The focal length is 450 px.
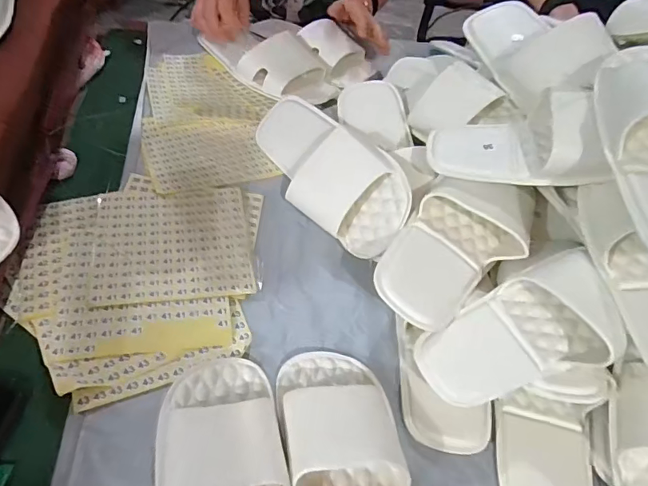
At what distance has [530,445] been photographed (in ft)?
1.393

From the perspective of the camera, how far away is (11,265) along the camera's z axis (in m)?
0.446

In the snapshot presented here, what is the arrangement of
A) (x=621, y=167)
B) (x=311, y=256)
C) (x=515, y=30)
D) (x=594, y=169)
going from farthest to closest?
(x=515, y=30) > (x=311, y=256) > (x=594, y=169) > (x=621, y=167)

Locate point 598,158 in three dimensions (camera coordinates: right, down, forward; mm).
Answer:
(257, -80, 449)

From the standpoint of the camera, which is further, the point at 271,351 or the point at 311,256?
the point at 311,256

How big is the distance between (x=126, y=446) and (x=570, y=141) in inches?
19.36

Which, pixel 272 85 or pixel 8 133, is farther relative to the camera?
pixel 272 85

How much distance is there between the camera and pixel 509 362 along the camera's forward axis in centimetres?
41.8

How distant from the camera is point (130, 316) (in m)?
0.434

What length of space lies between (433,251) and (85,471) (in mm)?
374

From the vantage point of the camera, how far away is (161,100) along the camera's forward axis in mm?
657

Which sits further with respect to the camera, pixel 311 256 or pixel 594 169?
pixel 311 256

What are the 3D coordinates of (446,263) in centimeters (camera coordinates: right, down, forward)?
(12.4, 2.1, 47.7)

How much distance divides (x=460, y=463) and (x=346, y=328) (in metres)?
0.159

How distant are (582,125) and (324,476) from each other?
399 millimetres

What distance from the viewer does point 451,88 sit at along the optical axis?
0.566 metres

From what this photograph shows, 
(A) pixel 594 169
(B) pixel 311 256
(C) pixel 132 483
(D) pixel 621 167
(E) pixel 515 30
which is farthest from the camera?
(E) pixel 515 30

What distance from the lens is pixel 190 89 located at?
69.1 cm

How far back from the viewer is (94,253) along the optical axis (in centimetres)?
46.8

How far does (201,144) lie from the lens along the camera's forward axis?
618 mm

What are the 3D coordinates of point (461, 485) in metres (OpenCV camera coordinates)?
(0.117, 0.209, 0.401)

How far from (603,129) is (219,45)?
59.9 centimetres

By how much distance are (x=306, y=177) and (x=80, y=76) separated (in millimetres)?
393
